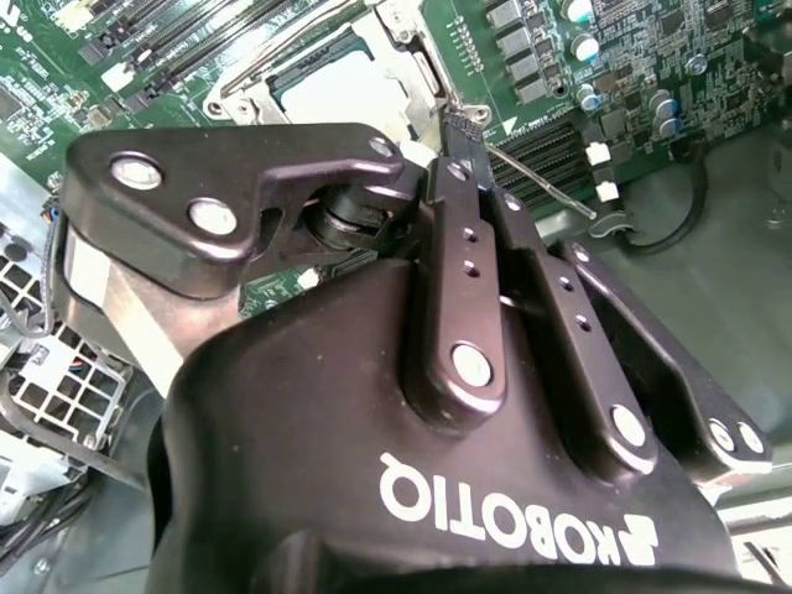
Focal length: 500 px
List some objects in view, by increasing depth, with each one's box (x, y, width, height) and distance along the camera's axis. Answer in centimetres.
black RAM slot: [79, 0, 98, 66], 17.1 cm
silver capacitor: [569, 33, 31, 29], 17.8 cm
black RAM slot: [129, 0, 107, 69], 17.8 cm
black RAM slot: [125, 0, 162, 113], 18.7 cm
silver capacitor: [648, 89, 30, 32], 19.3 cm
silver capacitor: [575, 84, 26, 27], 19.4 cm
black cable: [615, 141, 94, 115], 19.5 cm
silver capacitor: [657, 118, 26, 21], 19.9 cm
black RAM slot: [491, 119, 103, 89], 21.1 cm
green motherboard: [240, 270, 63, 48], 26.7 cm

